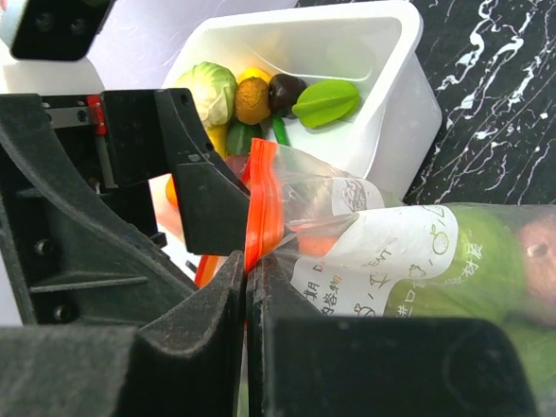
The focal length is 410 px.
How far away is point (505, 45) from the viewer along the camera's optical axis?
1.482ft

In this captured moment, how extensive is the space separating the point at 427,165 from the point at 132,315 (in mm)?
377

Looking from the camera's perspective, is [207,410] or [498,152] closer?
[207,410]

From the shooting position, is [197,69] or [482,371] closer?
[482,371]

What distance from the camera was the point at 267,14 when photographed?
0.52 metres

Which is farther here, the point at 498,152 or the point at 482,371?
the point at 498,152

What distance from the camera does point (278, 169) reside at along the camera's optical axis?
16.1cm

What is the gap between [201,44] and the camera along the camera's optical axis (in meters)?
0.63

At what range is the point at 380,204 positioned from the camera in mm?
170

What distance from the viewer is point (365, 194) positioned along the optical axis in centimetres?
17.0

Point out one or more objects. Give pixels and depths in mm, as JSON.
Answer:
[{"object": "red-orange zipper", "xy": [263, 198], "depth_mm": 145}]

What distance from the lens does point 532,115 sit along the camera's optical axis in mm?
401

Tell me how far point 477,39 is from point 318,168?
41.6cm

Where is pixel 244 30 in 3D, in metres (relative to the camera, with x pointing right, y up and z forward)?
(-0.047, 0.248, 0.571)

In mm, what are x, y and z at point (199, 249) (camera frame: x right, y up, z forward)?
(-48, -25, 247)

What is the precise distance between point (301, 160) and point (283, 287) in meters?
0.08

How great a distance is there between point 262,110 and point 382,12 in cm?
25.3

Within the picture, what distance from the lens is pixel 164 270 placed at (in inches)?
6.08
